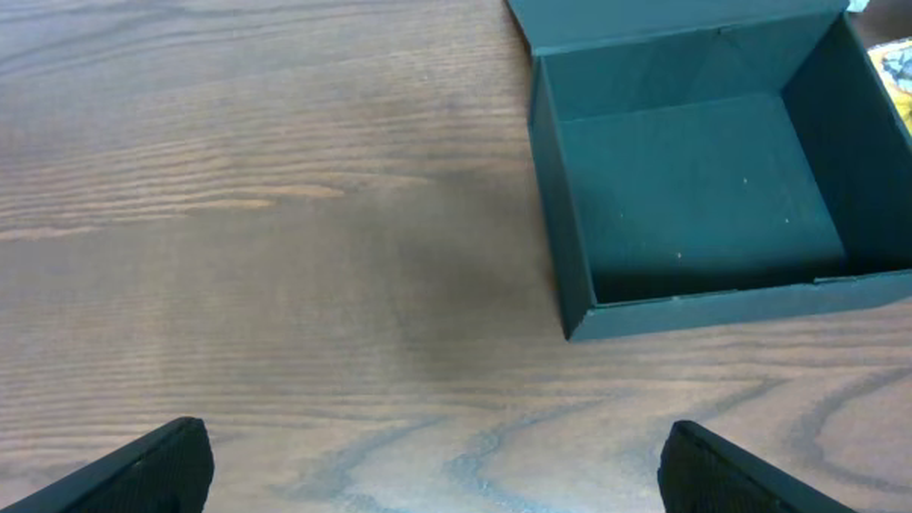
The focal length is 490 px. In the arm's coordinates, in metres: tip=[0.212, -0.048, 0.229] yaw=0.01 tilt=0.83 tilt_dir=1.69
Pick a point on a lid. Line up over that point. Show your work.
Lid: at (564, 23)
Going straight down, the gripper lands at: (469, 458)
Error right in the picture ≈ 0.089 m
Error up in the picture ≈ 0.350 m
Picture right, in the arm's axes = (cos(yaw), sin(yaw)) = (cos(0.01), sin(0.01)) = (1.000, 0.010)
Picture up, in the arm's axes = (-sin(yaw), cos(yaw)) = (-0.010, 1.000)
Move = error right × picture right + error up × picture up = 0.089 × (1.000, 0.010) + 0.350 × (-0.010, 1.000) = (0.085, 0.351) m
New position = tip + move = (0.212, -0.048) + (0.085, 0.351) = (0.297, 0.303) m
Distance to move = √(0.085² + 0.351²) = 0.361 m
Already lined up (within 0.02 m)? 0.361 ≥ 0.02, so no
